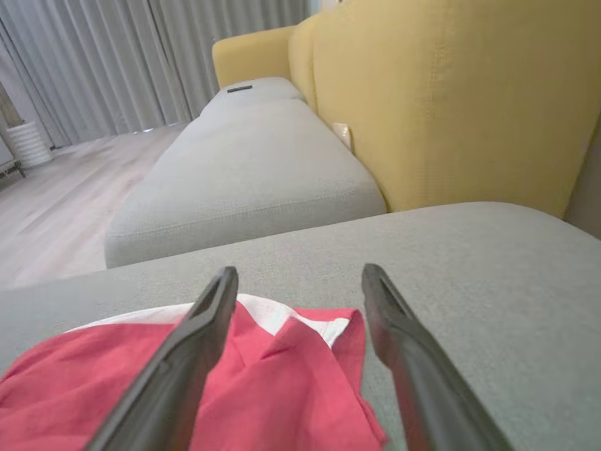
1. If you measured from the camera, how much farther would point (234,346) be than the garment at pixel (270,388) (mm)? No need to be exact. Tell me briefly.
52 mm farther.
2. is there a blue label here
Nope
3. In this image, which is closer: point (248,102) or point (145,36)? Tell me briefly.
Point (248,102), by the look of it.
